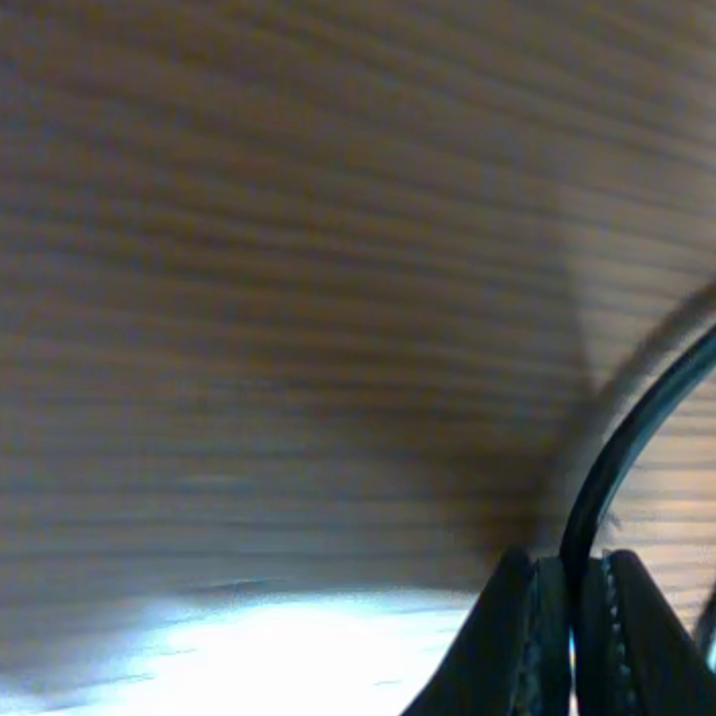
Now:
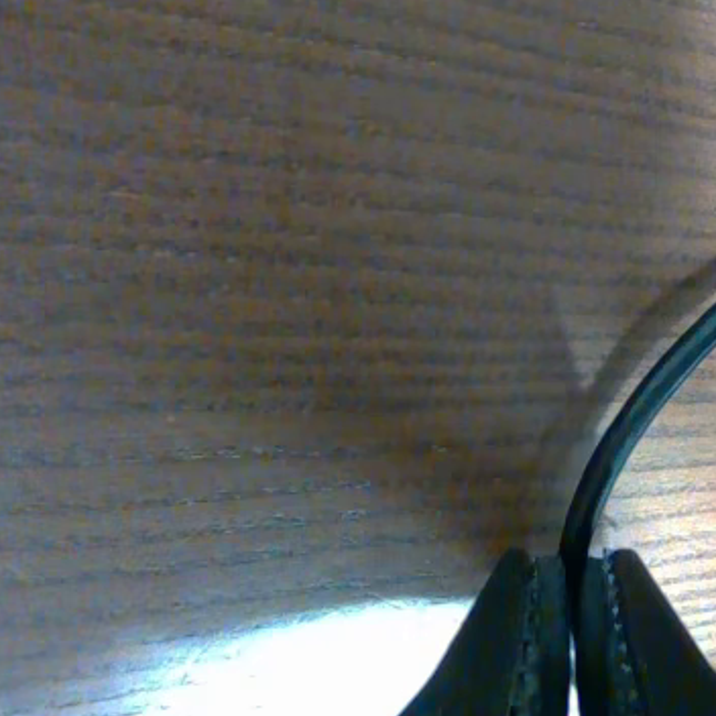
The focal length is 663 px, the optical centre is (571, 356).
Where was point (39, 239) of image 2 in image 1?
[369, 266]
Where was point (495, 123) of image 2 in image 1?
out of view
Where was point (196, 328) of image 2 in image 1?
[465, 351]
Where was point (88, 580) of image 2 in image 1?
[335, 557]
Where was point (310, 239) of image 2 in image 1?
[565, 283]
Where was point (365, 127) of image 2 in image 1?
[625, 193]
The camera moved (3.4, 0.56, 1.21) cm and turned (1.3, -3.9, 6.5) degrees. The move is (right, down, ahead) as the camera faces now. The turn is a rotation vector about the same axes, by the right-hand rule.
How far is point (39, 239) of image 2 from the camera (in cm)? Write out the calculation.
Match in image 1: (369, 266)
Lens distortion: too large to triangulate
Depth ≈ 6.5 cm
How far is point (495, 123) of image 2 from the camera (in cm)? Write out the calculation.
Match in image 1: out of view, so can't triangulate
Depth ≈ 8.0 cm
